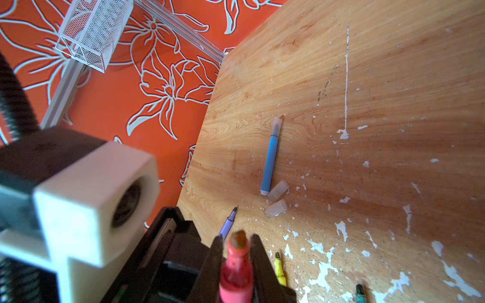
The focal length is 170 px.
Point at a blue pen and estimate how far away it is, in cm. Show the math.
Position in the image: (276, 122)
Edges: (264, 195), (278, 117)
Span in pixels = sqrt((278 - 264)^2 + (195 - 117)^2) = 79 px
Physical span: about 13.6 cm
Distance from the camera = focal length * physical span / span in pixels = 170 * 13.6 / 79 = 29.3 cm
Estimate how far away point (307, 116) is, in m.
0.277
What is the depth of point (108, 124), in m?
0.578
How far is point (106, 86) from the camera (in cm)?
57.3
